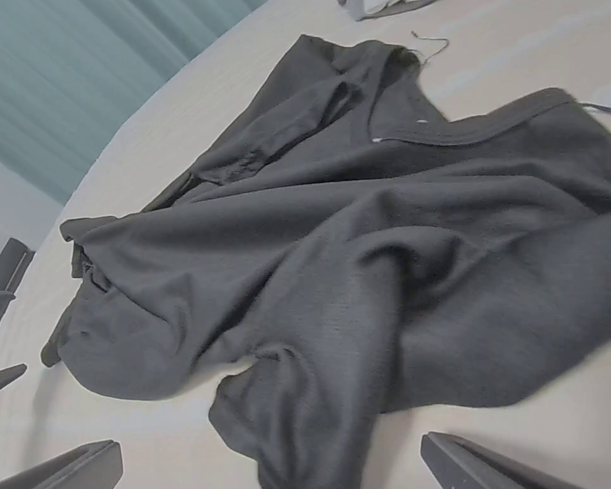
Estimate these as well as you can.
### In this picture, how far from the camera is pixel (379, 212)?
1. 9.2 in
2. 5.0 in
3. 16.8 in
2

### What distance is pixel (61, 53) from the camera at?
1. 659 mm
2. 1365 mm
2

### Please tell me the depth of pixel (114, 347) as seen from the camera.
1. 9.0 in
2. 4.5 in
1

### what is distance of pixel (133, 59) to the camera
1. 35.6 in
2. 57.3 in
2

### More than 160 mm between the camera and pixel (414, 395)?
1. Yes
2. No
2

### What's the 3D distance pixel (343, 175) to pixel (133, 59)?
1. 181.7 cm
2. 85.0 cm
1

